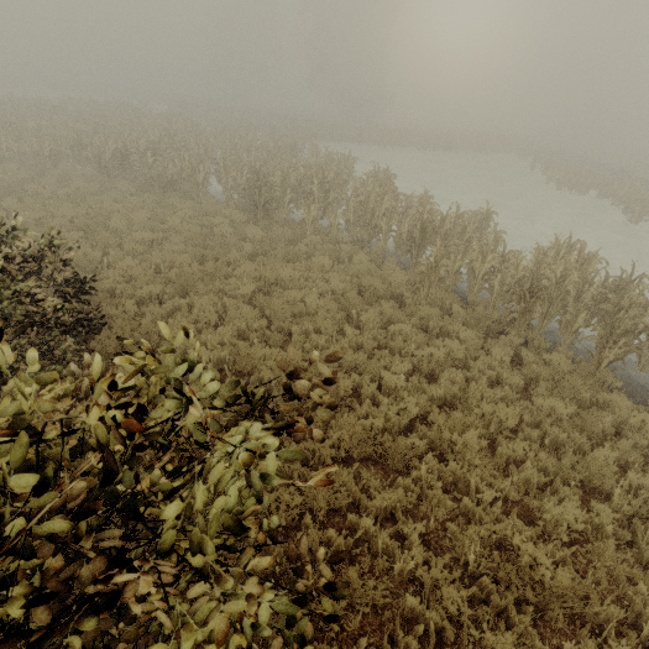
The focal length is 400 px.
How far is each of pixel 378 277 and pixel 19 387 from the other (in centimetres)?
917

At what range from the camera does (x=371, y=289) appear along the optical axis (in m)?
9.89

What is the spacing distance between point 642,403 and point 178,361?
29.1ft

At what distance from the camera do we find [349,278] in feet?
35.3

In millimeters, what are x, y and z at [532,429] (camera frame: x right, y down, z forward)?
(3613, 1805, 6748)

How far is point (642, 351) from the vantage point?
8.25 m

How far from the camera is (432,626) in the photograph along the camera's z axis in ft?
13.3

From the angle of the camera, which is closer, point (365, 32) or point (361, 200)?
point (361, 200)

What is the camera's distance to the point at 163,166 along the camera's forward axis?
54.4 feet

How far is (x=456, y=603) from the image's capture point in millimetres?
4238

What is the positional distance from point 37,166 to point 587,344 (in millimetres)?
21842

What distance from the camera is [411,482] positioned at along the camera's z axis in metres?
5.44

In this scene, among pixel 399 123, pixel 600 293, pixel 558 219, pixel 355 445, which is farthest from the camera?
pixel 399 123

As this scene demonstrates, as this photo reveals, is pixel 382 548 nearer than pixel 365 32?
Yes

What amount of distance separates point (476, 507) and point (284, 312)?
5.30 m

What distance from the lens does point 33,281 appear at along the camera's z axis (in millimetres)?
6262

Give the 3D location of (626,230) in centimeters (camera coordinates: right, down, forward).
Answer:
(1653, -516, 2043)

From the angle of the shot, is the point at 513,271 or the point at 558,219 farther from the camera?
the point at 558,219

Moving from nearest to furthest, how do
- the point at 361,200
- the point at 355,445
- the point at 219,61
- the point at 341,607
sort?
the point at 341,607 → the point at 355,445 → the point at 361,200 → the point at 219,61

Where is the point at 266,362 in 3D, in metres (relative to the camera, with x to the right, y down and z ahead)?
(-1.05, 0.69, 7.46)

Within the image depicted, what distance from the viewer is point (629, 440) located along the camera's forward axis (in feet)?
19.7
